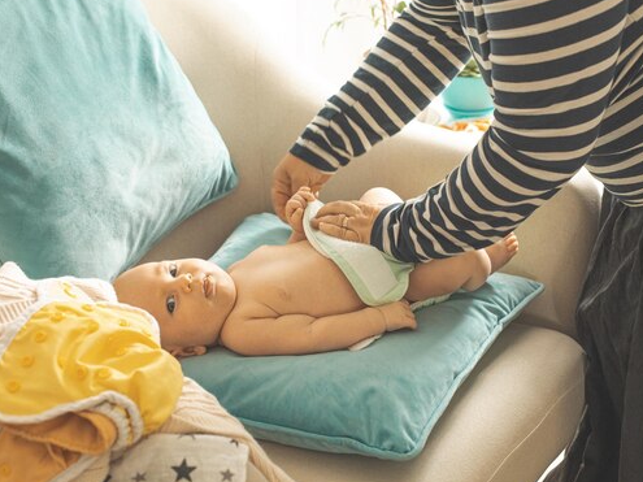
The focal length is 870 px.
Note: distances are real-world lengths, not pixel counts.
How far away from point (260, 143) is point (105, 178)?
442mm

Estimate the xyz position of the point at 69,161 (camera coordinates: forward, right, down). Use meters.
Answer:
(1.29, -0.37, -0.12)

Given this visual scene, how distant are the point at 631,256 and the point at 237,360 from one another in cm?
58

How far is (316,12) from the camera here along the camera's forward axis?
9.18 feet

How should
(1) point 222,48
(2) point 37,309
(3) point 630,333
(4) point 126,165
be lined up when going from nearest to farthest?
(2) point 37,309 → (3) point 630,333 → (4) point 126,165 → (1) point 222,48

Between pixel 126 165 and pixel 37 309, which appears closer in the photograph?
pixel 37 309

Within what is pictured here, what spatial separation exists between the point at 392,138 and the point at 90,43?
567 millimetres

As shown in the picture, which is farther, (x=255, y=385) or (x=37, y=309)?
(x=255, y=385)

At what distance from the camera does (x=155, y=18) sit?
1.68 meters

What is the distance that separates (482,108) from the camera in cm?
232

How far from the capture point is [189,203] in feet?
5.09

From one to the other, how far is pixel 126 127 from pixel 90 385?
591 millimetres

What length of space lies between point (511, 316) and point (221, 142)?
62cm

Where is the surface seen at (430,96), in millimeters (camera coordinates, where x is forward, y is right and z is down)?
(1317, 165, -219)

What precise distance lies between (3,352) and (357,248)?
56 cm

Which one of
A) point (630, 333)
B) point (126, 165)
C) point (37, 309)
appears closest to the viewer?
point (37, 309)

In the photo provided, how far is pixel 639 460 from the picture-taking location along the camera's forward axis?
1.15 m

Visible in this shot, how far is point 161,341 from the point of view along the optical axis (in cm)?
136

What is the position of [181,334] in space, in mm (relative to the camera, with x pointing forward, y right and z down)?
(1351, -216, 144)

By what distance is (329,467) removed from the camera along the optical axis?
1169 millimetres

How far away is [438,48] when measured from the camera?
50.4 inches

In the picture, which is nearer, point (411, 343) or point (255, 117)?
point (411, 343)

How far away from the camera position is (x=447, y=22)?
4.12 ft
